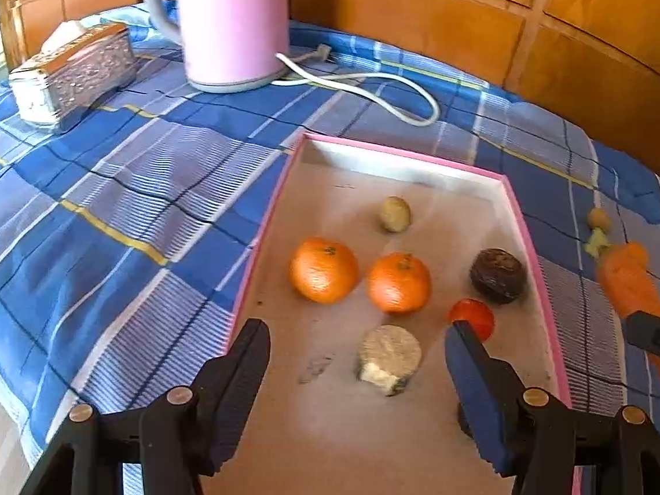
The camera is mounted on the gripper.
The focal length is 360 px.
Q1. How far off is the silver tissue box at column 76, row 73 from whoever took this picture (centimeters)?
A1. 31.5 centimeters

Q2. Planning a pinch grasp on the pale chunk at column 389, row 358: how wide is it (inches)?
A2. 1.2 inches

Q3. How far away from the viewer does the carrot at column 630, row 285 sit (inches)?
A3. 6.4 inches

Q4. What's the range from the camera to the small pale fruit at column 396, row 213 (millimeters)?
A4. 257 millimeters

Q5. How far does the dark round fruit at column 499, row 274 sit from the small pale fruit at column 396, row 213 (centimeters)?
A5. 8.6 centimeters

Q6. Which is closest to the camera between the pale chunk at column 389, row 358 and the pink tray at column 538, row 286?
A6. The pale chunk

